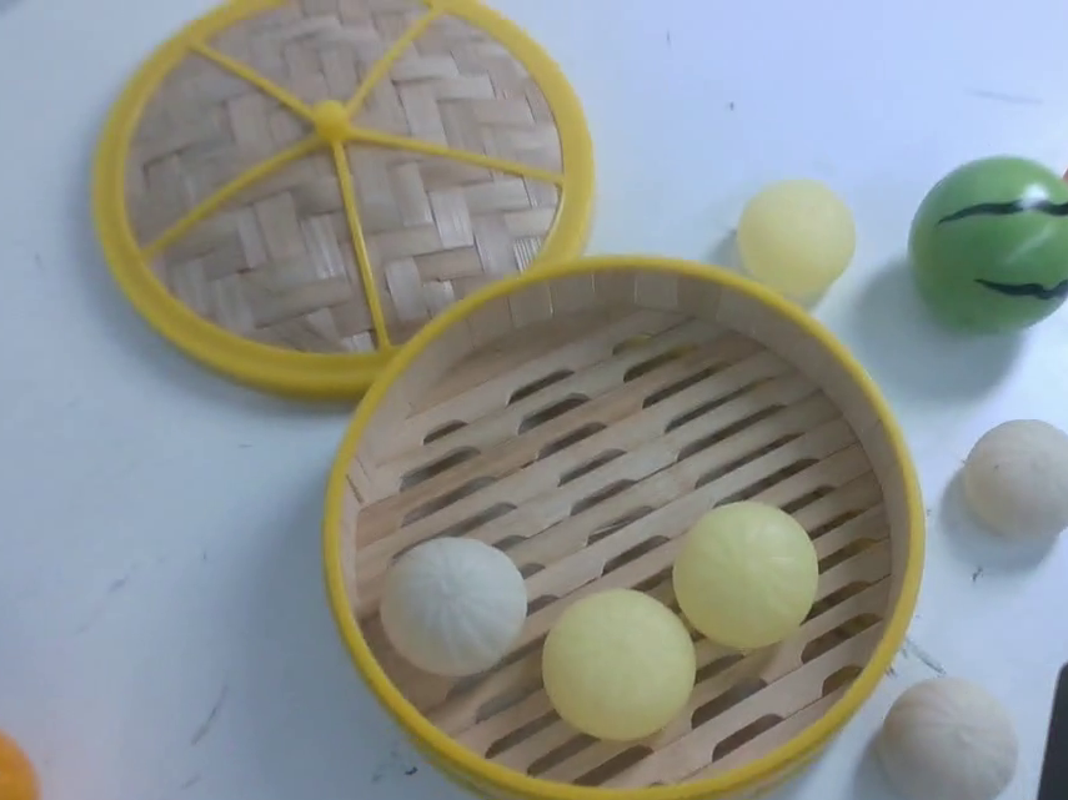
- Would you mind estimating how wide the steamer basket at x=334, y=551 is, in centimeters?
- 21.8 centimeters
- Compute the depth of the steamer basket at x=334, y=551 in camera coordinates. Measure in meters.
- 0.399 meters
